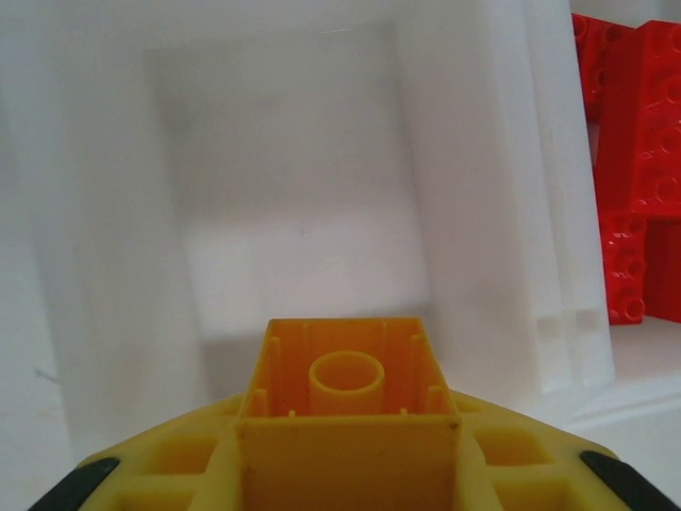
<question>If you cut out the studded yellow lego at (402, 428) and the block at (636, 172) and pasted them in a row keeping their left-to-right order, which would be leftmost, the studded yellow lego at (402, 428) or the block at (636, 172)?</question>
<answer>the studded yellow lego</answer>
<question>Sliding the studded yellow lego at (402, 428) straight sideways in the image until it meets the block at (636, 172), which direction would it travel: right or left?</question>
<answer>right</answer>
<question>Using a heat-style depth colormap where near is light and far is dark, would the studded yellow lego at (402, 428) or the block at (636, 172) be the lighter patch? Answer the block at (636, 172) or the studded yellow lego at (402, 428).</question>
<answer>the studded yellow lego</answer>
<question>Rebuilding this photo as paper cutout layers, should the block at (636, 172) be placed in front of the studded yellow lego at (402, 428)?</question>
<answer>no</answer>
